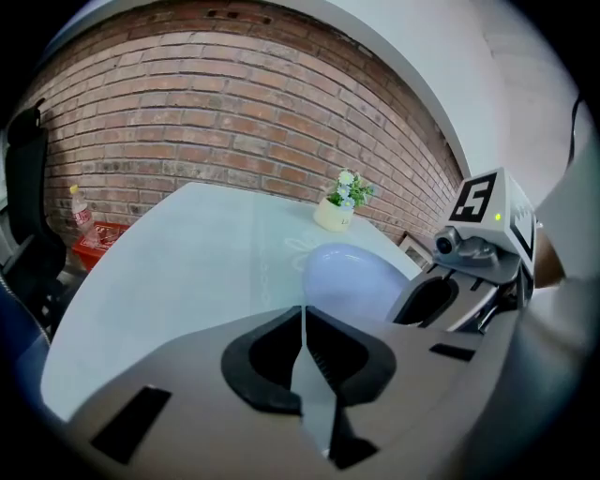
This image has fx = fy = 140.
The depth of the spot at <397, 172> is 61 centimetres.
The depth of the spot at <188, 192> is 33 centimetres.
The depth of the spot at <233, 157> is 41 centimetres.
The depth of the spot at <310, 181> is 53 centimetres.
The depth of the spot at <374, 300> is 22 centimetres.
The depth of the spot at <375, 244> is 45 centimetres.
